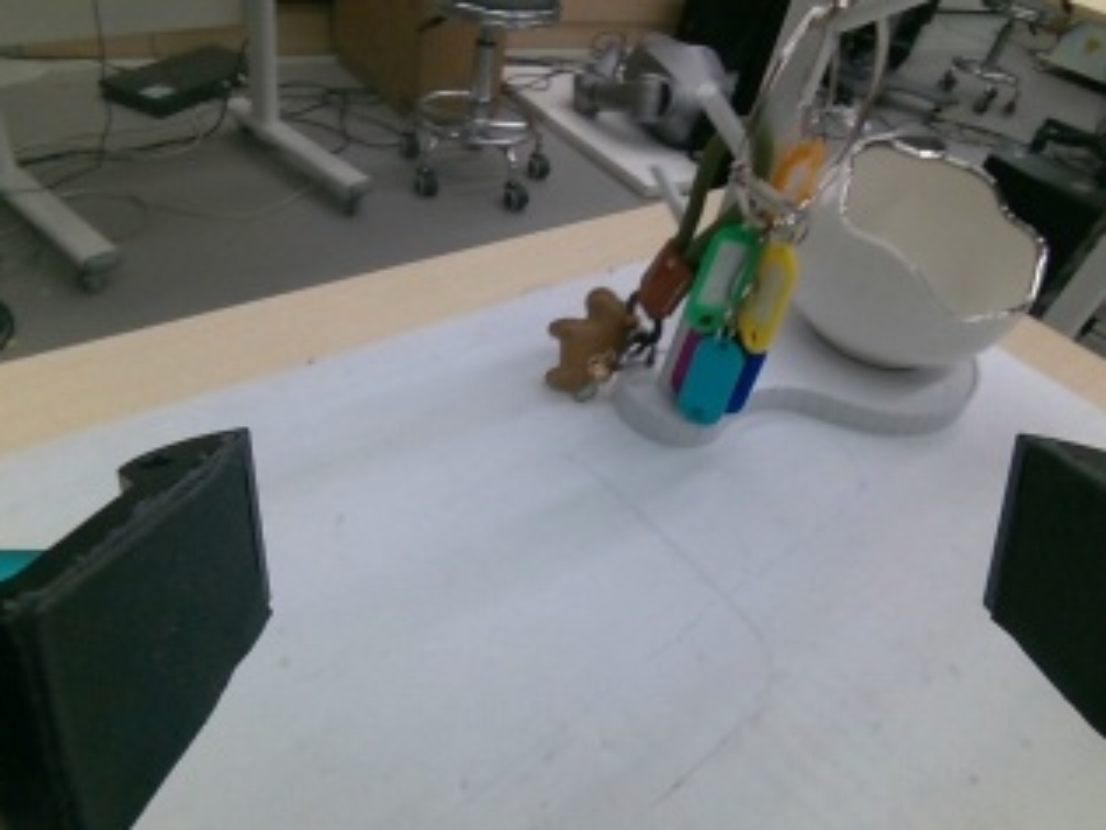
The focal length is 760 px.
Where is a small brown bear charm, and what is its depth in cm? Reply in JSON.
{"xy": [593, 337], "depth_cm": 36.7}
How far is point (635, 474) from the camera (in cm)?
34.4
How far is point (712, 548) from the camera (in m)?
0.321
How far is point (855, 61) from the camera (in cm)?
326.6
